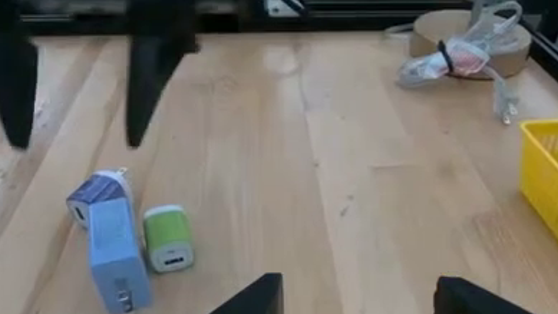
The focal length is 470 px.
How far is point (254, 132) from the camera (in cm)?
44.7
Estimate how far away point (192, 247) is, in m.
0.314
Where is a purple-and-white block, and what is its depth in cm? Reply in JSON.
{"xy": [98, 191], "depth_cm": 33.3}
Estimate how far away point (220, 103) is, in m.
0.487
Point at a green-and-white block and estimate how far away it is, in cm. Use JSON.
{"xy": [169, 235], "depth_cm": 30.3}
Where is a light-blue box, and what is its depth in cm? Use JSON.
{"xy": [116, 261], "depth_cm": 26.5}
